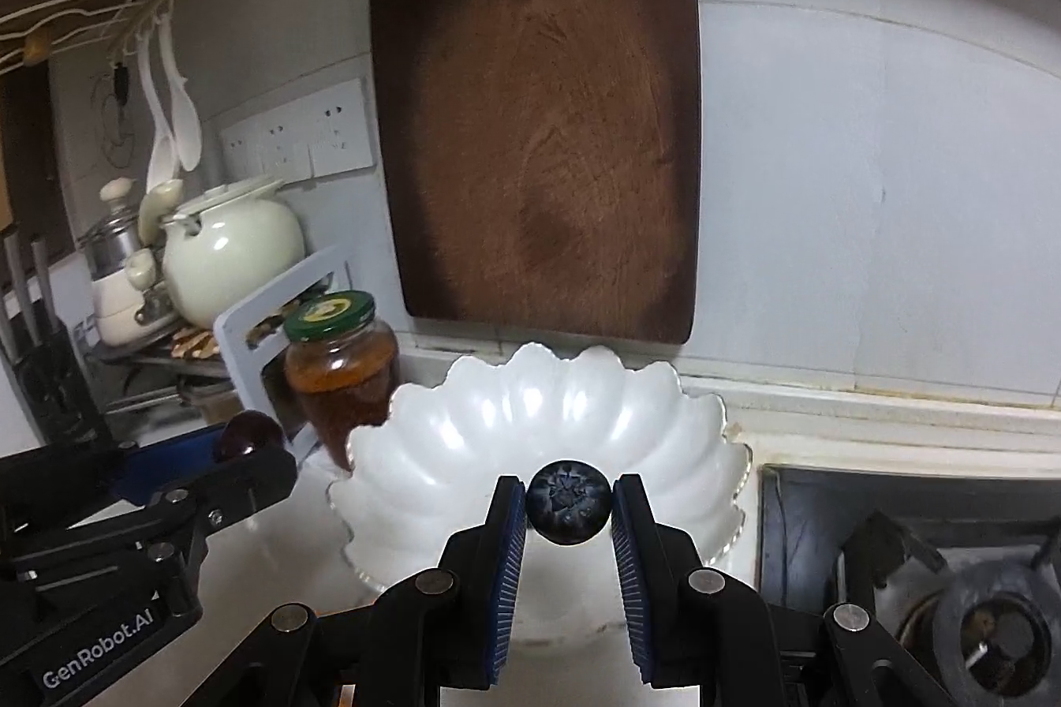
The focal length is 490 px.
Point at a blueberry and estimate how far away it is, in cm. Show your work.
Pixel: (569, 500)
Endpoints: (568, 460), (568, 545)
Apparent span = 545 - 460 = 85 px
Real span ≈ 2.2 cm
Distance = focal length × real span / apparent span = 490 × 2.2 / 85 = 12.7 cm
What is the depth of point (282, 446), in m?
0.14
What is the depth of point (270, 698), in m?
0.04
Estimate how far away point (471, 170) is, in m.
0.36
